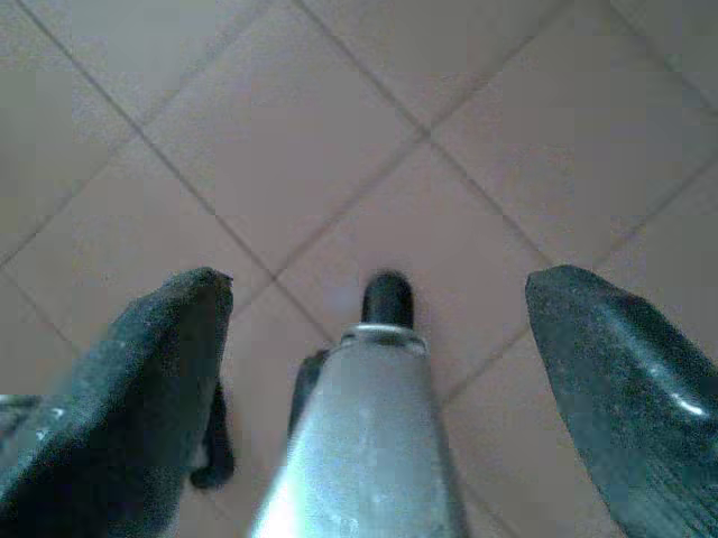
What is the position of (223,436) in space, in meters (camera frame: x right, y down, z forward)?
(-0.183, 0.234, 0.608)

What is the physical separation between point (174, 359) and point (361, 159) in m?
0.553

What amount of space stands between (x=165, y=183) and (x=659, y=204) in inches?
25.51

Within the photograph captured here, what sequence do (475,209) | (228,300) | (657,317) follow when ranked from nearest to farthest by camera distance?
(657,317), (228,300), (475,209)

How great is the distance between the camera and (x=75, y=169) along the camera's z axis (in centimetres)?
62.9

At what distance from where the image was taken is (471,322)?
1.961 ft

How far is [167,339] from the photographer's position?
69 millimetres

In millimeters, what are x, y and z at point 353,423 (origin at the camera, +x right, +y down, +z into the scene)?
(-2, 58, 163)

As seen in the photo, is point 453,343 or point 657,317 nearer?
point 657,317

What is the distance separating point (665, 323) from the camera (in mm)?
68

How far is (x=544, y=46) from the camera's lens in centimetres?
57.9

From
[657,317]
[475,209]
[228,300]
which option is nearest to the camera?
[657,317]

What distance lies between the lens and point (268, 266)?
61.4 centimetres

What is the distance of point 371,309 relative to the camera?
581 mm

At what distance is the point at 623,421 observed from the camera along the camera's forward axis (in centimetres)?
6.6

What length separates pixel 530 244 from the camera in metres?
0.589

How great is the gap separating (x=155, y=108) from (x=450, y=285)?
0.467m

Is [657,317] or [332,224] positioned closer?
[657,317]

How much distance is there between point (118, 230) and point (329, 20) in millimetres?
404

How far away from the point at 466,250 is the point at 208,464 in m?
0.446

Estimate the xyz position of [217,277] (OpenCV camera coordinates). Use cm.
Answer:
(-2.9, 0.3, 9.2)

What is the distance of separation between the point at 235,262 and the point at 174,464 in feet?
1.859

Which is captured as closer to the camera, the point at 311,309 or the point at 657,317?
the point at 657,317
